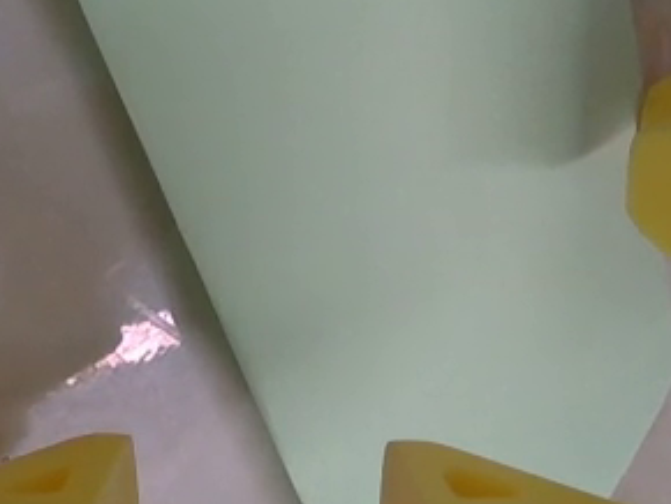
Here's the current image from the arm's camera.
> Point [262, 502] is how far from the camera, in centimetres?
12.9 centimetres.
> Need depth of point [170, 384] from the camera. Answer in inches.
4.5 inches.
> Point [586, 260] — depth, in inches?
6.6 inches.
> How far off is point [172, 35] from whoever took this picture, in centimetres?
10.1 centimetres.
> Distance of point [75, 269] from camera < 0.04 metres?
No.
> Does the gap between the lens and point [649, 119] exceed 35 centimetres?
No.
